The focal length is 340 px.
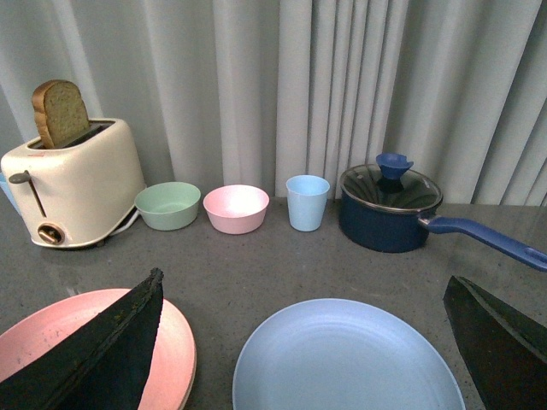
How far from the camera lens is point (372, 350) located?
38.9cm

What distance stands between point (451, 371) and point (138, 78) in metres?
0.667

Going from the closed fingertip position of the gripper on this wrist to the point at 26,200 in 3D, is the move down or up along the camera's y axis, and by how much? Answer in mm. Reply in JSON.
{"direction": "up", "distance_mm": 36}

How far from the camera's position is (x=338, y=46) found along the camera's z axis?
542 millimetres

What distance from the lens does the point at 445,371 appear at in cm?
34.6

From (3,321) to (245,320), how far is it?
0.307 m

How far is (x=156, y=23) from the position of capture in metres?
0.536

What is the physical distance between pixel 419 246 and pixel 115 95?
605mm

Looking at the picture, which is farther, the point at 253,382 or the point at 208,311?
the point at 208,311

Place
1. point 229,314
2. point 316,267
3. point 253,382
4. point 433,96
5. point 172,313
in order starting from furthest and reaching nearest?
point 433,96 > point 316,267 > point 229,314 > point 172,313 > point 253,382

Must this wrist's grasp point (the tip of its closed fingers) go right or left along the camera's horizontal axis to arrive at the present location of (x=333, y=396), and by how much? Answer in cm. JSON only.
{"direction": "right", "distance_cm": 5.3}

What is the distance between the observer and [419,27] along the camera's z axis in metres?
0.553

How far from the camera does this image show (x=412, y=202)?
52.2 centimetres

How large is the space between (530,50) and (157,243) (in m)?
0.683

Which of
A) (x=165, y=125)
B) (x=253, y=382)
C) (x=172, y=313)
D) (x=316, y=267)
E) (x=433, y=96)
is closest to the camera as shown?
(x=253, y=382)

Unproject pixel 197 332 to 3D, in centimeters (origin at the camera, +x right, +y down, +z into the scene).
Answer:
(-9.3, 15.2, 41.6)

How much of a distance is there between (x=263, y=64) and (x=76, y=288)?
0.466 meters

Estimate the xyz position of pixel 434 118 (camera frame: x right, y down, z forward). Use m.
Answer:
(0.288, -0.163, 0.607)

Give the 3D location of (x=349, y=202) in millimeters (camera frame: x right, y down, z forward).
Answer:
(123, -10, 555)

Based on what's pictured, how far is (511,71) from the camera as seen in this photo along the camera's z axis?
54.4 cm

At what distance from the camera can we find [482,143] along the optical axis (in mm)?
620

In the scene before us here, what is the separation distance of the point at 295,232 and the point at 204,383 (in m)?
0.301

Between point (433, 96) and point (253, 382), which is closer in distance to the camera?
point (253, 382)

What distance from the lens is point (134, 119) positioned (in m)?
0.665

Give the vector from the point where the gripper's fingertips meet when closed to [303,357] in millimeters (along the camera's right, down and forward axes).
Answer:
(26, 144, 280)

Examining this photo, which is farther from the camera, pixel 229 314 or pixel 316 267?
pixel 316 267

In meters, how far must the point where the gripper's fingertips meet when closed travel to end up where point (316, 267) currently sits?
0.430
